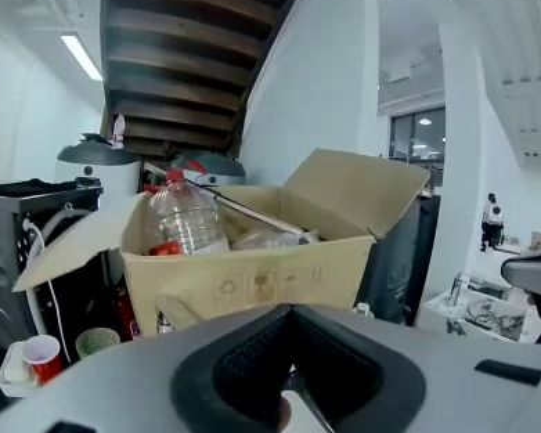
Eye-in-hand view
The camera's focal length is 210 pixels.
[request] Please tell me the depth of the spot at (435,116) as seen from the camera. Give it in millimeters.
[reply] It's 4560 millimeters away.
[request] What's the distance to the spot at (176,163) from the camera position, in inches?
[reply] The spot at (176,163) sits about 50.1 inches away.
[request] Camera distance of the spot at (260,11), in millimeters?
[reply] 1049 millimeters, roughly.
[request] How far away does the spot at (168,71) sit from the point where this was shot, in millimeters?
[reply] 1390 millimeters, roughly.
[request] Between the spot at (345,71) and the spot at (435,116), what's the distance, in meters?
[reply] 6.235 meters or so.
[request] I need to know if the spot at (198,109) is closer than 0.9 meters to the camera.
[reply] No.
